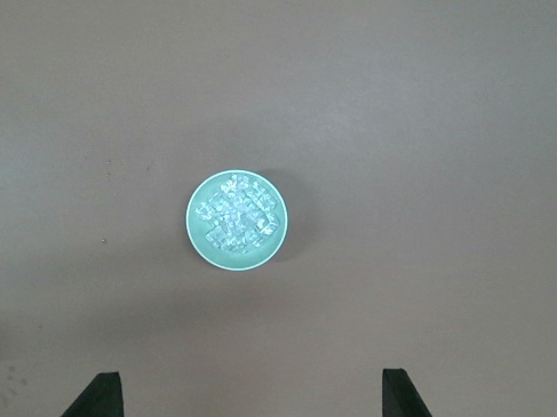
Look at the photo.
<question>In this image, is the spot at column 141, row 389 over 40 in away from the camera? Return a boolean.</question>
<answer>false</answer>
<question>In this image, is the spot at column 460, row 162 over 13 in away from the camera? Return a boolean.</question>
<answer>true</answer>
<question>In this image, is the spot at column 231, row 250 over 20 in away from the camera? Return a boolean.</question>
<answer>true</answer>
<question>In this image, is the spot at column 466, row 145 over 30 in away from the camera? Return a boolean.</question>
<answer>false</answer>
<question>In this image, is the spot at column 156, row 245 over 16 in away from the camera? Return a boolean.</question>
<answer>true</answer>
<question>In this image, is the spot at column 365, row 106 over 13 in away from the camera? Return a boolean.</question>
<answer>true</answer>
